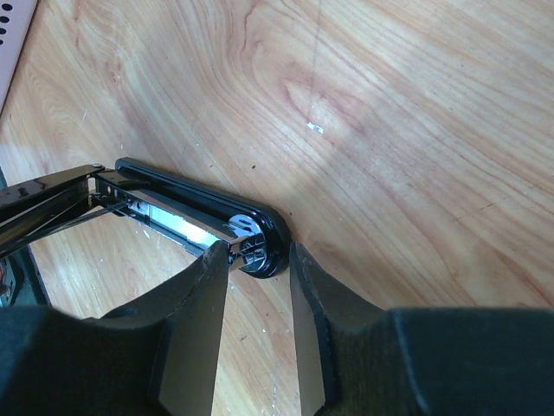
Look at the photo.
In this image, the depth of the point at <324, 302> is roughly 0.082 m.
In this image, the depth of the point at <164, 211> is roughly 0.178 m.
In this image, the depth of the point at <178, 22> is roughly 0.201 m.
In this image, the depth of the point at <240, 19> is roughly 0.171 m.
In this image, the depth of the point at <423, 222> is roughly 0.123 m.
